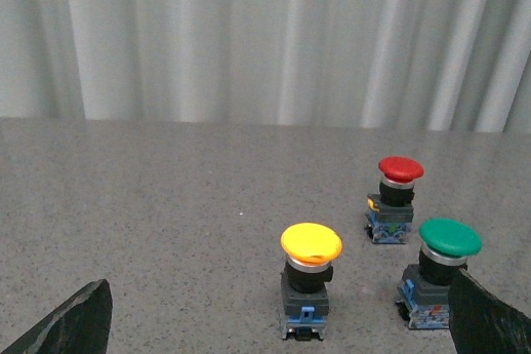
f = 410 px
For alignment with the red button @ (397,198), the direction of travel is right.
Measured at the fingertips, my distance to the yellow button @ (308,279) is 6 in.
The distance separating the green button @ (441,274) from the fingertips is 8 in.
The gripper's remaining advance to be level with the red button @ (397,198) is 9 in.
